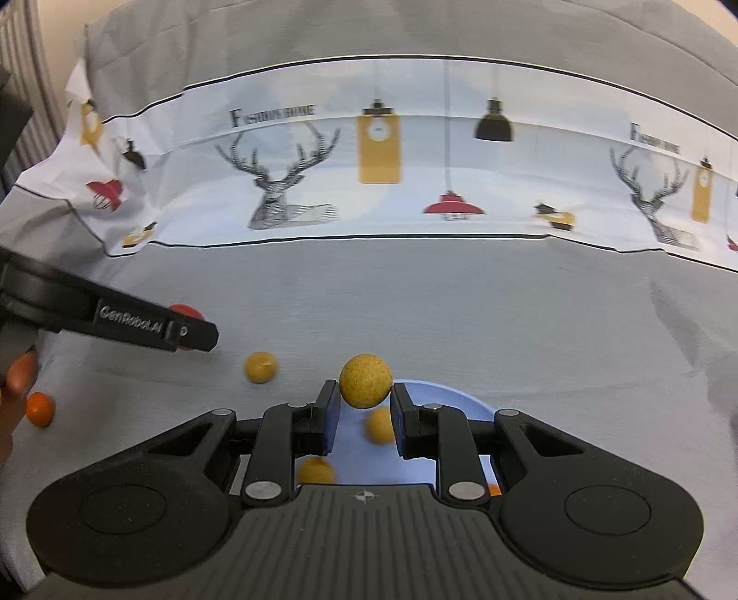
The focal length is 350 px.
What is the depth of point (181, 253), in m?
0.415
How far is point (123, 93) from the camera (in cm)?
40.6
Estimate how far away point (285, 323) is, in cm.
33.3
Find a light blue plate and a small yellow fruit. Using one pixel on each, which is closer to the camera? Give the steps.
Light blue plate: at (360, 461), depth ≈ 23.5 cm
Small yellow fruit: at (259, 367), depth ≈ 28.2 cm
Comparison: 23.5 < 28.2
Closer to the camera: light blue plate
